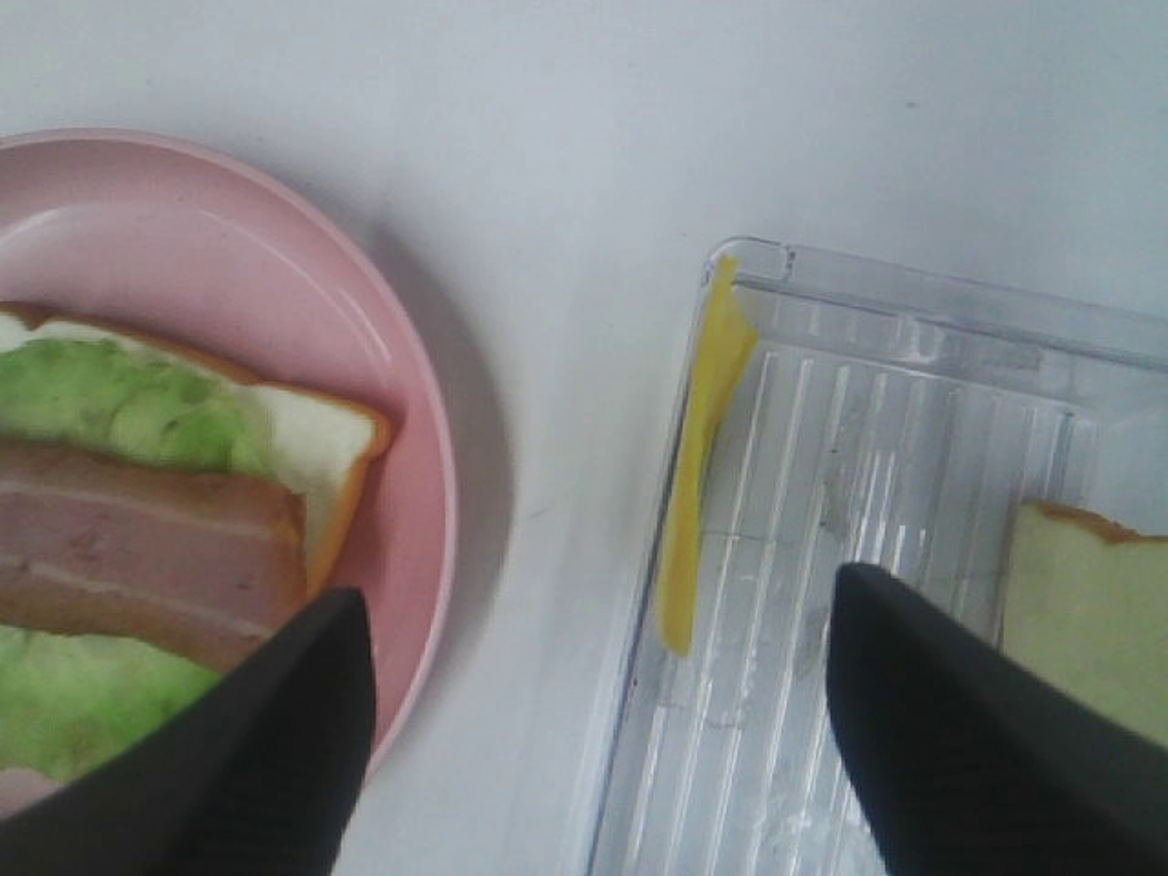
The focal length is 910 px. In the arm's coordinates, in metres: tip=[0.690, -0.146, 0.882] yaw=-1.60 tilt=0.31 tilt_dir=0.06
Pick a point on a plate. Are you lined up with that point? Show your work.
Plate: at (159, 236)
Spot straight below the gripper: (585, 482)
Gap right in the image ≈ -0.124 m
Gap up in the image ≈ 0.071 m
Image right, in the arm's axes = (cos(yaw), sin(yaw)) = (cos(-1.60), sin(-1.60)) = (-0.029, -1.000)
Image up, in the arm's axes = (-sin(yaw), cos(yaw)) = (1.000, -0.029)
Move = gap right × image right + gap up × image up = -0.124 × (-0.029, -1.000) + 0.071 × (1.000, -0.029) = (0.075, 0.122) m
New position = tip + move = (0.690, -0.146) + (0.075, 0.122) = (0.765, -0.024) m
Length of the move = √(0.075² + 0.122²) = 0.143 m
Lined up (within 0.02 m)? 0.143 ≥ 0.02, so no
